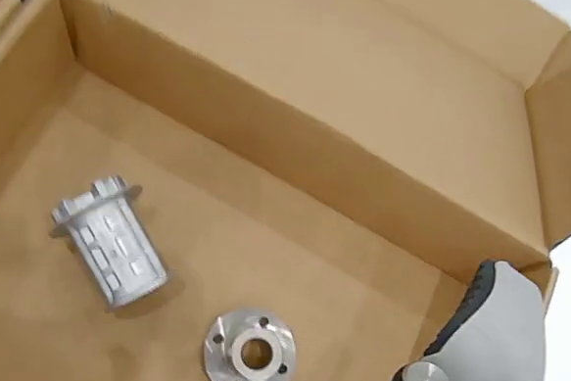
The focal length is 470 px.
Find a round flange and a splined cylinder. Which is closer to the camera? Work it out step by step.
Round flange: pixel (252, 356), depth ≈ 27.8 cm
Splined cylinder: pixel (113, 254), depth ≈ 24.5 cm
Comparison: 24.5 < 27.8
Closer to the camera: splined cylinder
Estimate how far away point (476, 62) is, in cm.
40.2
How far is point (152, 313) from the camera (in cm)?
28.4
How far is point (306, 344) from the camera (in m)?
0.299
